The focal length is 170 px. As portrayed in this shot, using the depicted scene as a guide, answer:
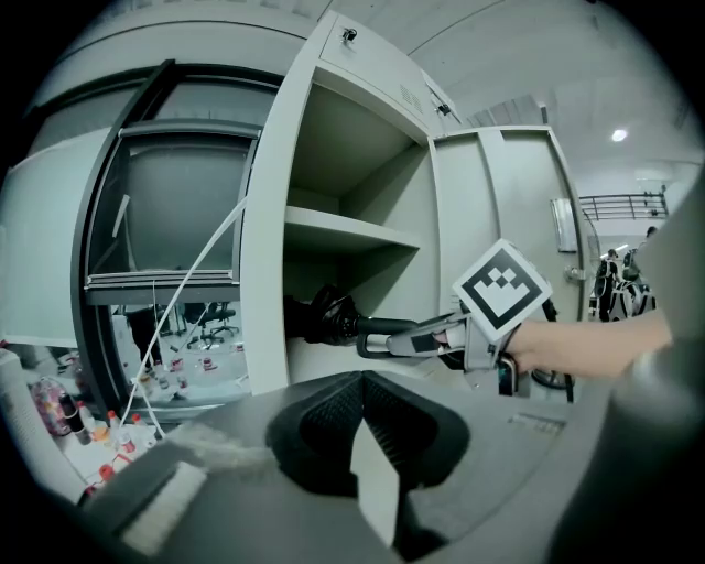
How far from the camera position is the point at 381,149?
0.31m

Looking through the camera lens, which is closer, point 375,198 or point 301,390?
point 301,390

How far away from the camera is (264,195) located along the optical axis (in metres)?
0.11

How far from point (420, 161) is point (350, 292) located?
0.40 m

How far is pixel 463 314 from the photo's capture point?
0.15 meters

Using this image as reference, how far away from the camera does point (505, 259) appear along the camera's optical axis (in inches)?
4.62

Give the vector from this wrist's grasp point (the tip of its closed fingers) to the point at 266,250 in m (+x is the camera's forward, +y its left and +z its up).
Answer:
(0.004, 0.074, 0.078)

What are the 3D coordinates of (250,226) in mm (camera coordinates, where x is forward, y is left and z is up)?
(107, 77, 42)

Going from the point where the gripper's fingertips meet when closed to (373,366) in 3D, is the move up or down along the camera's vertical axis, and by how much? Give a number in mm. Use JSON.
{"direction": "down", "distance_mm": 68}

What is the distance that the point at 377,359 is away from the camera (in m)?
0.25

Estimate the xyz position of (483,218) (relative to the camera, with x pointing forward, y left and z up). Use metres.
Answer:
(0.221, -0.207, 0.106)

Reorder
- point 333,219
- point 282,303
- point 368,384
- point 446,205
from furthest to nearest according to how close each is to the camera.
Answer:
point 446,205 > point 333,219 > point 282,303 > point 368,384

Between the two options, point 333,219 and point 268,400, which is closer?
point 268,400

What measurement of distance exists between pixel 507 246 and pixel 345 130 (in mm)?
329

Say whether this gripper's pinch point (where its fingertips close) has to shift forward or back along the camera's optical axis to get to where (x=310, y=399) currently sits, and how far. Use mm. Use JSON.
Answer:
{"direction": "back", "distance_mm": 42}

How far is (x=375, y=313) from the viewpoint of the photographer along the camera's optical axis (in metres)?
0.43

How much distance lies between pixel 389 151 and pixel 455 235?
245mm

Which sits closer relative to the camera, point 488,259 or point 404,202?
point 488,259

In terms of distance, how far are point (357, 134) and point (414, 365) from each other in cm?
43.0

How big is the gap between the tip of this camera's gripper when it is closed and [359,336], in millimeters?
177

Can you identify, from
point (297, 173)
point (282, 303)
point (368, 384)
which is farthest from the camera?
point (297, 173)

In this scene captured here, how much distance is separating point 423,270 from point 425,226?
86 millimetres

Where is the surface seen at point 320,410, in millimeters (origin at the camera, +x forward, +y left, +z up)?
(64, 16, -57)

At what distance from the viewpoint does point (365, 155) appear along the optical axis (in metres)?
0.33

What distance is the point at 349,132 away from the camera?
0.26 metres

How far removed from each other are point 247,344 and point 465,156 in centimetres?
40.9

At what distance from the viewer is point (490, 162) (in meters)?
0.20
